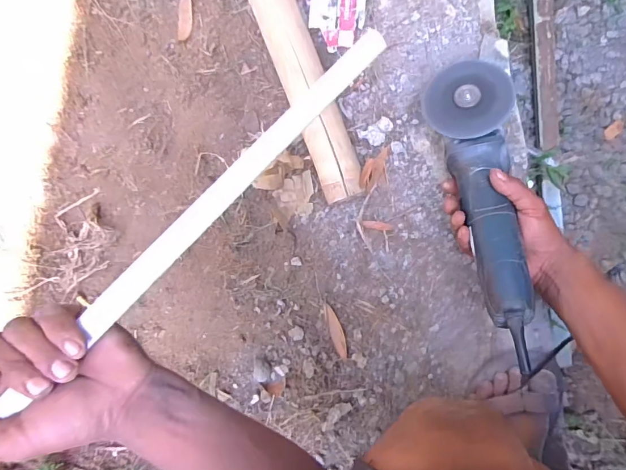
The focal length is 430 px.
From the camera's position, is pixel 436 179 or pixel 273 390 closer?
pixel 436 179

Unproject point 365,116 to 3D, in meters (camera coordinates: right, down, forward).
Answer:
(0.072, -0.155, 0.567)

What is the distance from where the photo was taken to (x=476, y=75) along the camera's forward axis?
0.463m

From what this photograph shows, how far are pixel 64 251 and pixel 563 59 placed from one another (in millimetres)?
1018

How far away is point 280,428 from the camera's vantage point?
1.996 ft

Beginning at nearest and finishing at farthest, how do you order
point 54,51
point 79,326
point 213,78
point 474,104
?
point 79,326 → point 474,104 → point 213,78 → point 54,51

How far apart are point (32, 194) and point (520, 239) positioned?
65.2 cm

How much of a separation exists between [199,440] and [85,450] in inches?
14.60

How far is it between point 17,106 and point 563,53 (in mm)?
1014

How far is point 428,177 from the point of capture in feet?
1.810

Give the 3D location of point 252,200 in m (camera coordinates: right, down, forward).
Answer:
(-0.079, -0.047, 0.602)

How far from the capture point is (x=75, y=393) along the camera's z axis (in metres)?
0.310

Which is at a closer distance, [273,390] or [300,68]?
[300,68]

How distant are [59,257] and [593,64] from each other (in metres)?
1.073

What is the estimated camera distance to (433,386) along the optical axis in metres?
0.548

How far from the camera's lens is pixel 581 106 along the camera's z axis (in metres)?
0.914

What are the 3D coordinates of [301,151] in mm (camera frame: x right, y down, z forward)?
(-12, -111, 590)

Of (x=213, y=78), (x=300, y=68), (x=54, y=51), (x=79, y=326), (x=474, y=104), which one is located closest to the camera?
(x=79, y=326)

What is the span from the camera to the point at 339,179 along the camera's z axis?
0.534 meters

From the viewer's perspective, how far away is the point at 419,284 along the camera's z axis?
0.556 metres

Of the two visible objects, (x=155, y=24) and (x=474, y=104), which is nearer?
(x=474, y=104)

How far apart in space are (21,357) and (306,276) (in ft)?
1.142

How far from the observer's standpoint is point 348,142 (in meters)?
0.542
